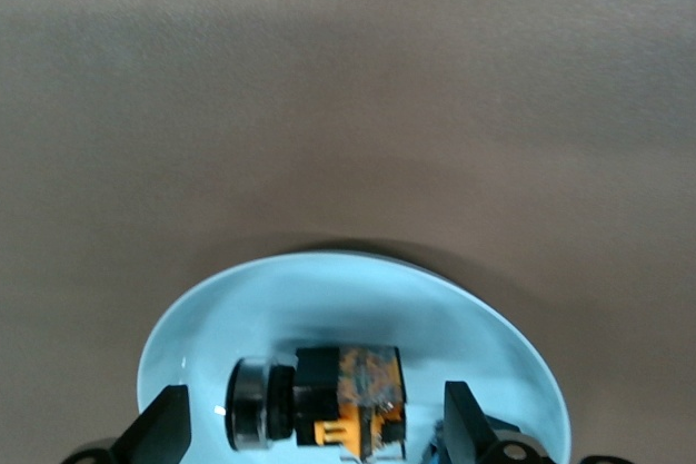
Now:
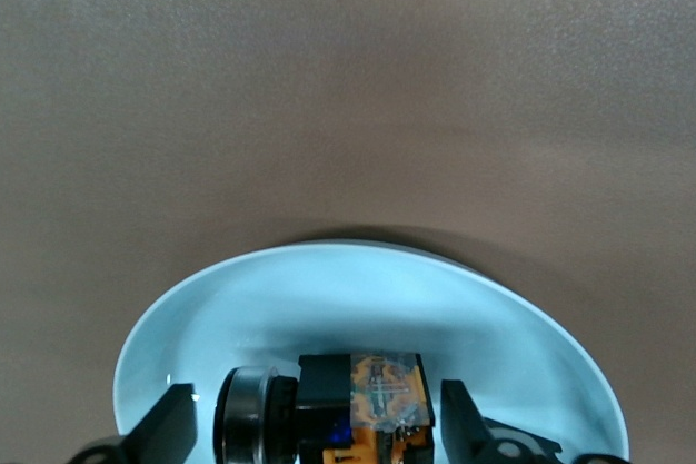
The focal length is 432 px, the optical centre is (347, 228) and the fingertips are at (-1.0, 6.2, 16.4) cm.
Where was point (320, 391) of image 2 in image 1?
[313, 376]
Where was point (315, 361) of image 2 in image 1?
[309, 352]
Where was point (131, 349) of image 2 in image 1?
[155, 341]
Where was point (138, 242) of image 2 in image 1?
[161, 250]
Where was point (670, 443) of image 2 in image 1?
[608, 429]
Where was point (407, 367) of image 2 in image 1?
[387, 358]
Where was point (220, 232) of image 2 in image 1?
[231, 242]
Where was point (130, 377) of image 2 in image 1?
[153, 364]
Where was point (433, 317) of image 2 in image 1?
[408, 315]
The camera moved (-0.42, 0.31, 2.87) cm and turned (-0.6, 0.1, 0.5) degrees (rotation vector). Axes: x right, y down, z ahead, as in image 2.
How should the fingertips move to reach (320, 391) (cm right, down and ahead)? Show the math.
Match in image 1: (313, 376)
Lens distortion: small
Corrected for the turn = (313, 376) rotated by (0.6, -0.1, -0.5) degrees = (314, 371)
Disparity in y = 371 - 391 = -20 px
Pixels from centre = 371 - 228 = 143 px
Depth = (focal length * move down - pixels from centre * move ahead) / disparity = (432 * 0.31 - 143 * 2.87) / (-20) = (133.92 - 410.41) / (-20) = -276.49 / (-20) = 13.8 cm
Right of the camera = (x - centre x) * depth / focal length = (320 - 347) * 13.8 / 432 = -0.9 cm
Down from the camera = (y - centre y) * depth / focal length = (391 - 228) * 13.8 / 432 = 5.2 cm
From the fingertips = (right, down, depth) - fingertips = (-0.9, 5.2, 13.8) - (-1.0, 6.2, 16.4) = (0.1, -1.0, -2.6) cm
Between the fingers? maybe
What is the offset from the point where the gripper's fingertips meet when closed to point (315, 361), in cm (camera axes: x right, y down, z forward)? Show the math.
Match in image 1: (309, 352)
Lens distortion: small, but the point shifts too little to triangulate reliably
Depth by eye: about 15.1 cm
Right of the camera = (x - centre x) * depth / focal length = (315 - 347) * 15.1 / 432 = -1.1 cm
Down from the camera = (y - centre y) * depth / focal length = (361 - 228) * 15.1 / 432 = 4.6 cm
From the fingertips = (right, down, depth) - fingertips = (-1.1, 4.6, 15.1) - (-1.0, 6.2, 16.4) = (-0.1, -1.6, -1.3) cm
Between the fingers? maybe
